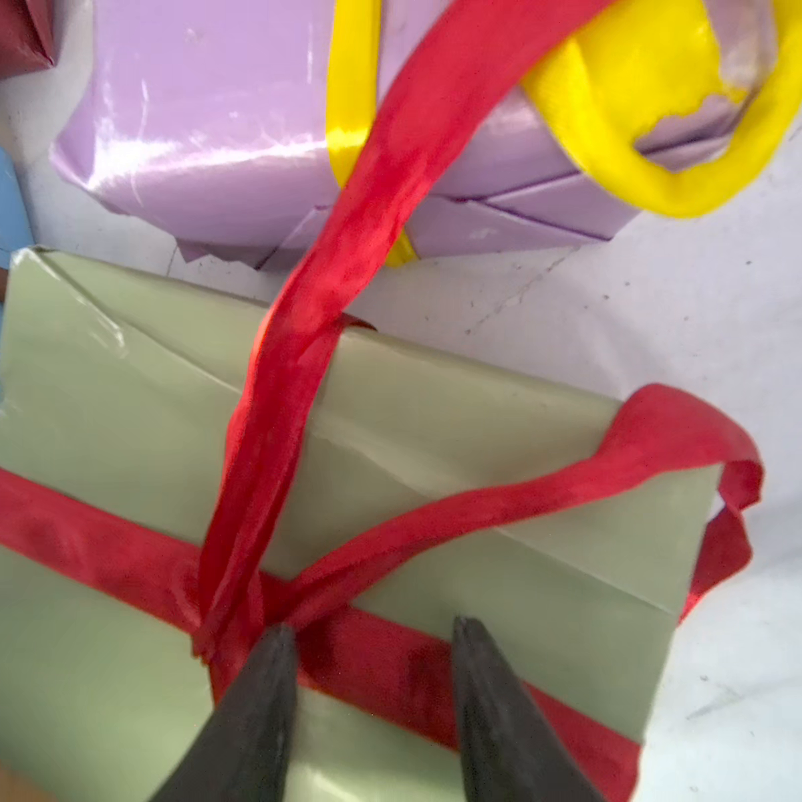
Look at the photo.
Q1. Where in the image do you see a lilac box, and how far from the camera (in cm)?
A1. (x=220, y=125), 9 cm

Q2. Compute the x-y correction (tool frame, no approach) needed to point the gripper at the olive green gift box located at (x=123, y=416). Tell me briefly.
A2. Jog 6 cm to the left and 3 cm up.

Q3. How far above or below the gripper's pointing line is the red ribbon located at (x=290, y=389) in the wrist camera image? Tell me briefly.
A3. Shift 4 cm up to line up.

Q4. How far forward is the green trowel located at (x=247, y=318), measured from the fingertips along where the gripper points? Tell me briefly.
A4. I don't see any green trowel in this image.

